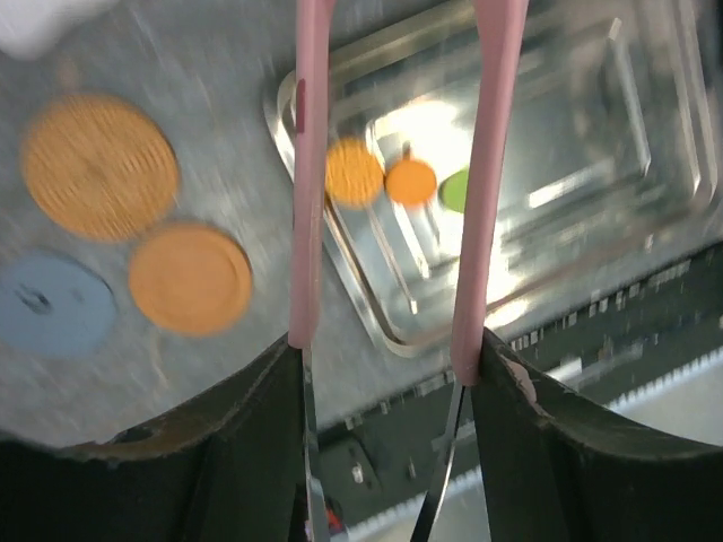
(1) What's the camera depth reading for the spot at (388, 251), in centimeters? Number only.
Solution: 40.6
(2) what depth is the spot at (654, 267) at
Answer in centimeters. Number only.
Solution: 44.6
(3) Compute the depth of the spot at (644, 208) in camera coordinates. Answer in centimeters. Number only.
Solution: 42.7
